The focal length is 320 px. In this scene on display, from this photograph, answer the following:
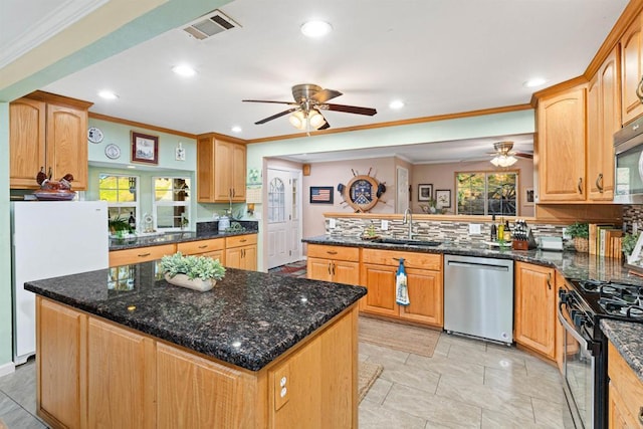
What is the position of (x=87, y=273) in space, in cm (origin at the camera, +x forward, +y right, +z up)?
(210, -152, -39)

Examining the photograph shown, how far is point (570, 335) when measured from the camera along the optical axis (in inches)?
70.7

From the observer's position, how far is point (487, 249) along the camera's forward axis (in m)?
3.16

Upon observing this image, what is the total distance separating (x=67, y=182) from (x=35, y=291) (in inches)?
61.3

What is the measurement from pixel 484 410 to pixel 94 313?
7.68 ft

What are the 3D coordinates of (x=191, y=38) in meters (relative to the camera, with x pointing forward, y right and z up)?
(1.98, -0.80, 1.08)

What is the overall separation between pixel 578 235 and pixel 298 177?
5.30 meters

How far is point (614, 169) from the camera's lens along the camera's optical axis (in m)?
2.03

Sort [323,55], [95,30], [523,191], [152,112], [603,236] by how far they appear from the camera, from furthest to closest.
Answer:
1. [523,191]
2. [152,112]
3. [603,236]
4. [323,55]
5. [95,30]

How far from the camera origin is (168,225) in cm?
487

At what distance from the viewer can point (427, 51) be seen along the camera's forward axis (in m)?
2.18

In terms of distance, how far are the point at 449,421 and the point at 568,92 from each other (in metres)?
2.71

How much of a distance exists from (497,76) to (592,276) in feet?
5.31

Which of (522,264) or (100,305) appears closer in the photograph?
(100,305)

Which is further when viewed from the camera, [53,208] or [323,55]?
[53,208]

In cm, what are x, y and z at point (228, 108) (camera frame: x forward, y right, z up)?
(344, -99, 113)

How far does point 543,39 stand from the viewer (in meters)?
2.01

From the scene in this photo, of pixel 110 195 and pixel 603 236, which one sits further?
pixel 110 195

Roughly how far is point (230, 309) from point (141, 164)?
348 centimetres

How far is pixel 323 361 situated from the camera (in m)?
1.37

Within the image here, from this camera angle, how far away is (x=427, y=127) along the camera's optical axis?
3805 mm

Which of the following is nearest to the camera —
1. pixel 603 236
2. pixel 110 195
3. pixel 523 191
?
pixel 603 236

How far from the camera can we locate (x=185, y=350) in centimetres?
121
